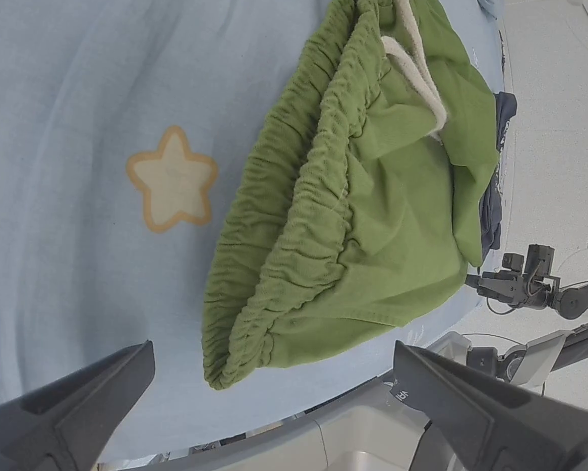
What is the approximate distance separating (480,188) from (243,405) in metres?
0.261

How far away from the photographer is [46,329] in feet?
0.213

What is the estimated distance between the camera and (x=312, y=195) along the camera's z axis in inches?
3.43

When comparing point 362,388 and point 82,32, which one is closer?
point 82,32

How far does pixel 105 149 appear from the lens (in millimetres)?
71

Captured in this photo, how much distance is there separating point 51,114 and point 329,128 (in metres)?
0.091

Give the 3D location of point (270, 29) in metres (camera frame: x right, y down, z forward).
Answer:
(-0.010, -0.099, 0.104)

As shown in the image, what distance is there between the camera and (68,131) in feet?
0.199

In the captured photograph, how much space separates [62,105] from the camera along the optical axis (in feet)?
0.189

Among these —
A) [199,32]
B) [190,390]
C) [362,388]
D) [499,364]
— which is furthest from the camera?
[499,364]

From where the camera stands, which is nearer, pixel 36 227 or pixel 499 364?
pixel 36 227

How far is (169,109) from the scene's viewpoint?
0.272 ft

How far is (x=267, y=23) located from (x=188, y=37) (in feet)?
0.142

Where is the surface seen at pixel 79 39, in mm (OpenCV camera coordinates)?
(-69, -64, 55)

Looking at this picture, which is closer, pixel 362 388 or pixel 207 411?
pixel 207 411

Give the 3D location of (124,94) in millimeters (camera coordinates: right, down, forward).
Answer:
(-57, -48, 71)

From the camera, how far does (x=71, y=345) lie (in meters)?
0.072

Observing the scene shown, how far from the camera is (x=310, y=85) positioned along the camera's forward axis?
0.093 meters

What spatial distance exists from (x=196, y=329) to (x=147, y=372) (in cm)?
3.0

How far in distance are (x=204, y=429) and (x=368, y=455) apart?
0.574 feet

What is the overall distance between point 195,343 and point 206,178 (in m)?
0.072

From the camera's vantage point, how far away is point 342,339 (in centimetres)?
13.2

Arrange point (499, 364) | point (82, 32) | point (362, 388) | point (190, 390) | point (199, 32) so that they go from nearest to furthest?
point (82, 32)
point (199, 32)
point (190, 390)
point (362, 388)
point (499, 364)
